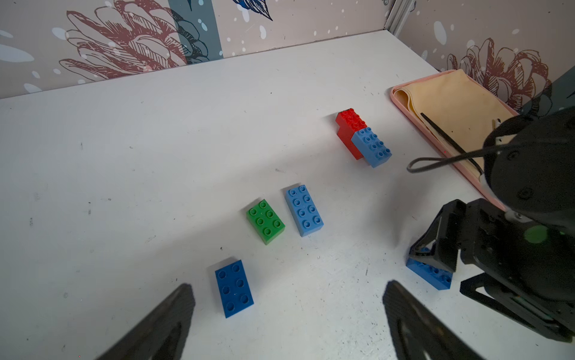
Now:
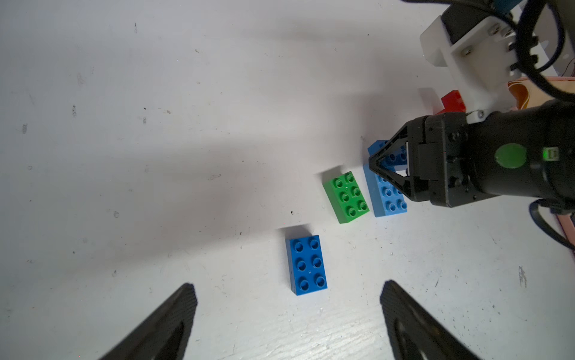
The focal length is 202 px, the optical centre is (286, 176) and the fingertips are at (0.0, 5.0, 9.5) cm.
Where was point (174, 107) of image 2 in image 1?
[113, 194]
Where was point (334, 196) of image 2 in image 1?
[254, 224]
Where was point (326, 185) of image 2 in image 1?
[248, 217]
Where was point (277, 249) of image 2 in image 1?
[210, 284]
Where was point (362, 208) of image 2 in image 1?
[277, 226]
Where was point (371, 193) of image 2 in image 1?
[293, 215]
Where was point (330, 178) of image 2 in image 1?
[247, 210]
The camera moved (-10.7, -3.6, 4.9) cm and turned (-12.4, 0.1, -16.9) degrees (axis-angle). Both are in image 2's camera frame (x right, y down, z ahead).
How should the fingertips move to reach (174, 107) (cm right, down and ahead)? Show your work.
In image 1: (113, 194)
Lens distortion: small
Without the rotation = (113, 194) rotated by (12.4, -0.1, 16.9) degrees = (116, 98)
Parallax in x = 116 − 174 = -58 px
Pixels from centre = 116 − 286 = -170 px
Depth = (focal length × move right − pixels from centre × move ahead) / parallax = (202 × (-10.7) − (-170) × 4.9) / (-58) = (-2161.4 − (-833)) / (-58) = -1328.4 / (-58) = 22.9 cm
Right of the camera ≈ -12.7 cm
Down from the camera ≈ -7.3 cm
From the fingertips = (right, down, depth) − fingertips = (-12.7, -7.3, 22.9) − (0.0, 5.0, 9.5) = (-12.7, -12.3, 13.4) cm
Would closing now pinch that exact spot? no
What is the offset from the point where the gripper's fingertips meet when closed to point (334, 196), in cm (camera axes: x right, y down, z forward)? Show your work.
In image 1: (254, 224)
Lens distortion: small
Without the rotation = (254, 224) rotated by (12.4, -0.1, 16.9) degrees = (248, 169)
Parallax in x = 248 − 334 = -86 px
Pixels from centre = 248 − 286 = -38 px
Depth = (focal length × move right − pixels from centre × move ahead) / parallax = (202 × (-10.7) − (-38) × 4.9) / (-86) = (-2161.4 − (-186.2)) / (-86) = -1975.2 / (-86) = 23.0 cm
Right of the camera = (x − centre x) × depth / focal length = (334 − 286) × 23.0 / 202 = 5.5 cm
Down from the camera = (y − centre y) × depth / focal length = (196 − 176) × 23.0 / 202 = 2.3 cm
From the fingertips = (right, down, depth) − fingertips = (5.5, 2.3, 23.0) − (0.0, 5.0, 9.5) = (5.5, -2.7, 13.5) cm
Would closing now pinch that exact spot? no
